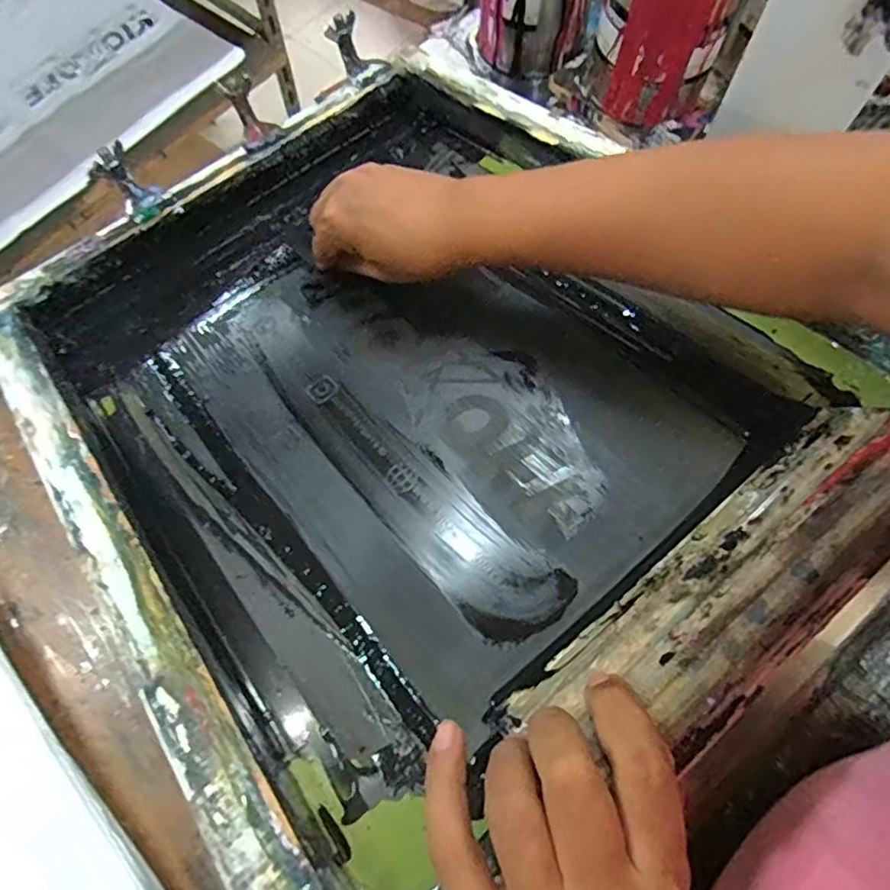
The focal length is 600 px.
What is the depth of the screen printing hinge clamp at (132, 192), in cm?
50.3
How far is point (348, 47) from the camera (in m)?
0.537
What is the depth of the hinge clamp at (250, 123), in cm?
52.8
